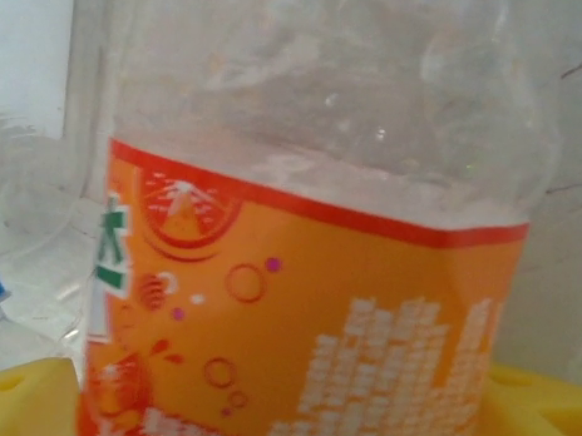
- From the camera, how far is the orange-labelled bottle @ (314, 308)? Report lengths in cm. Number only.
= 5
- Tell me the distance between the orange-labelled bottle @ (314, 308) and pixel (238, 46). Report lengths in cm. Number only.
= 7
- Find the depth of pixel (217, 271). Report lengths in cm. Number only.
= 5
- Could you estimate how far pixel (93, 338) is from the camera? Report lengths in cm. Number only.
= 6
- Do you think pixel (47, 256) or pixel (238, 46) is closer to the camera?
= pixel (238, 46)
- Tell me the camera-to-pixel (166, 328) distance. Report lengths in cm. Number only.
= 6
